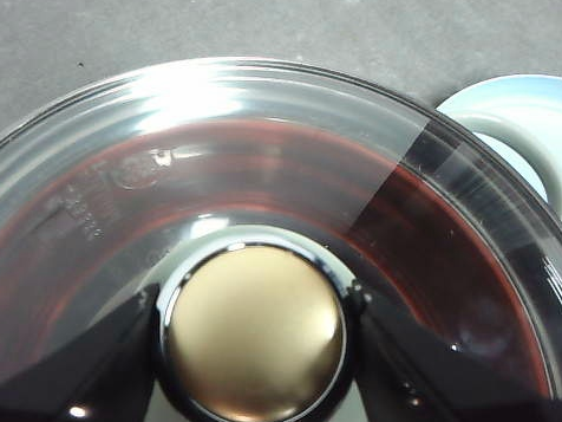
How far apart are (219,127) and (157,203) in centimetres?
4.1

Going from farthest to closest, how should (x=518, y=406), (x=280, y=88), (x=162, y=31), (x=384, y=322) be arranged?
(x=162, y=31)
(x=280, y=88)
(x=384, y=322)
(x=518, y=406)

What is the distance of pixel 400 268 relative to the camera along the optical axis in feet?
0.76

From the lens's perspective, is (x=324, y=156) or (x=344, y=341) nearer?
(x=344, y=341)

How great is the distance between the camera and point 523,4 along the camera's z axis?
16.75 inches

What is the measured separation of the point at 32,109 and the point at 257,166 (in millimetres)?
209

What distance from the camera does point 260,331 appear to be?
11.2cm

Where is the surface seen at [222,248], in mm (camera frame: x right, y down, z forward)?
(-13, 8, 118)

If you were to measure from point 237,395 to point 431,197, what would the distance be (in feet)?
0.43

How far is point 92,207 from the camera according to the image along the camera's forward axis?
207mm

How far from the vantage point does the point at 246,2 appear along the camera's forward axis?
0.40m

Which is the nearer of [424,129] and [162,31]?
[424,129]

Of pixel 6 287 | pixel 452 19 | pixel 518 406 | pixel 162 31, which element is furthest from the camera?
pixel 452 19

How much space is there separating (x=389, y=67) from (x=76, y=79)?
0.22 meters

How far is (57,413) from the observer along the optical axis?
79 mm

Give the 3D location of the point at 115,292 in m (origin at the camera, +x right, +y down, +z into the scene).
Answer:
(-0.068, 0.033, 0.219)

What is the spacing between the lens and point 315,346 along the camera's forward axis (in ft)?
0.37

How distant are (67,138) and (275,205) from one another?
89 mm

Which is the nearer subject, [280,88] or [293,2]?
[280,88]

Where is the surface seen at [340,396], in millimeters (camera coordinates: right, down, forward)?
(12, 39, 114)

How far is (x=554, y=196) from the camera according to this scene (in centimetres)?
35.2

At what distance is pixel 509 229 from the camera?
0.658ft

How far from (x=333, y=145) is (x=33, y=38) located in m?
0.27
